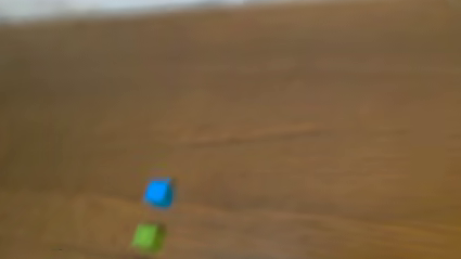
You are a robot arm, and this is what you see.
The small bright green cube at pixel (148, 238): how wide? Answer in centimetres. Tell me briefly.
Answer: 3.5 centimetres, roughly.
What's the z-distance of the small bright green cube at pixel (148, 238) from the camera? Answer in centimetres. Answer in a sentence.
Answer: It's about 44.0 centimetres away.
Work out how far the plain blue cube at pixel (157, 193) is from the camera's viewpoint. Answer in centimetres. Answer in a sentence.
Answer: The depth is 44.3 centimetres.
